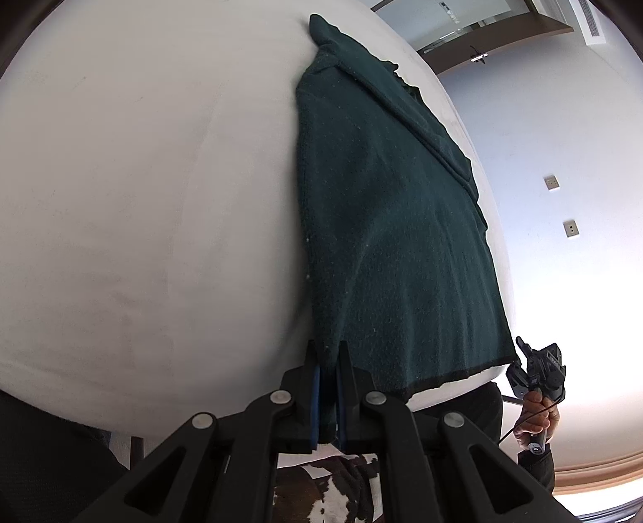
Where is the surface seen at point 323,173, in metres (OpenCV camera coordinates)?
(0.001, -0.057, 0.159)

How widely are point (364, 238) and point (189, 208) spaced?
0.338 feet

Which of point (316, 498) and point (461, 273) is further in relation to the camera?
point (461, 273)

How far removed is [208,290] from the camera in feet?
0.35

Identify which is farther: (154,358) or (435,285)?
(435,285)

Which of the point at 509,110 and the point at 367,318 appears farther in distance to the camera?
the point at 509,110

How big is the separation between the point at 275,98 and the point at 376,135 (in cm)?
10.4

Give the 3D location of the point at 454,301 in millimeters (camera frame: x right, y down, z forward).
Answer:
(134, 39, 232)

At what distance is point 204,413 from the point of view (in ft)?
0.21

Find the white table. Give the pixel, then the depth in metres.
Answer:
(138, 209), 0.092 metres

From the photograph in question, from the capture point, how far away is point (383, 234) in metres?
0.18

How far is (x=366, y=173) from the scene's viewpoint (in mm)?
189

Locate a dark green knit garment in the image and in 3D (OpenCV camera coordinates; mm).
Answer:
(392,226), at (54, -27, 190)

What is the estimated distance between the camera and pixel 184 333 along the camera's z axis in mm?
93

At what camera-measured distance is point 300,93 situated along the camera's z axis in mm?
179

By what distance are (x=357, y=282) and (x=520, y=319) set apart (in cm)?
154.1

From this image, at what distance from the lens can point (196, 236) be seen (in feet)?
0.36

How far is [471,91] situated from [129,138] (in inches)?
94.64

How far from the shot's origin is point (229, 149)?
0.434 feet
